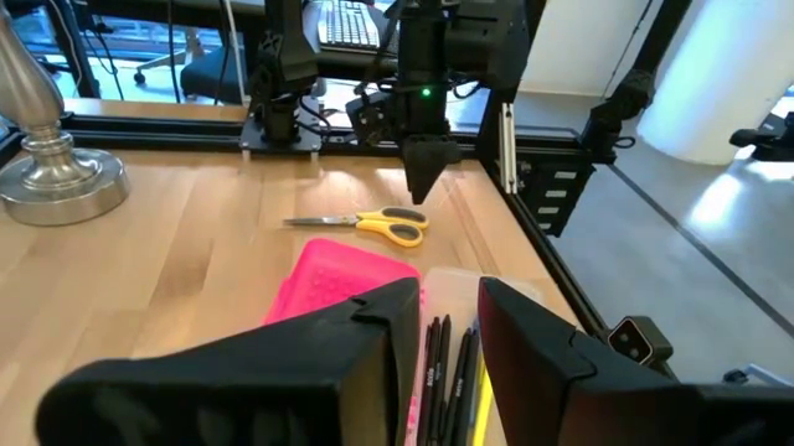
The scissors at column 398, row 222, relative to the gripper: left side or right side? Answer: Left.
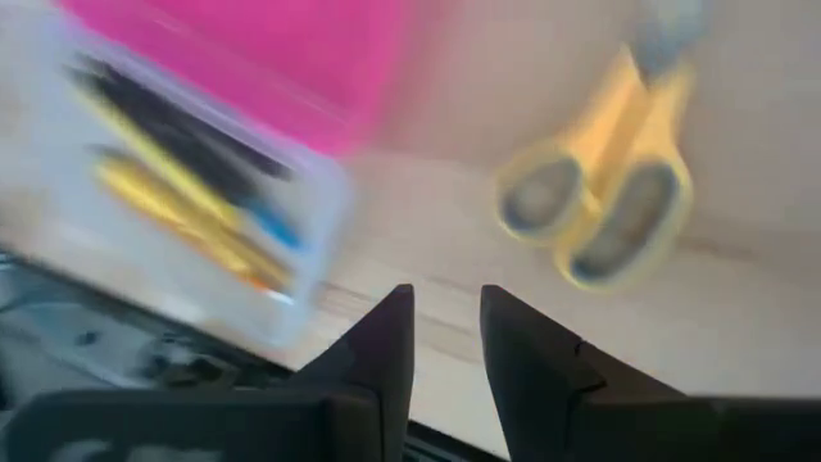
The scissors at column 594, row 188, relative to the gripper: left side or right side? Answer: Right.
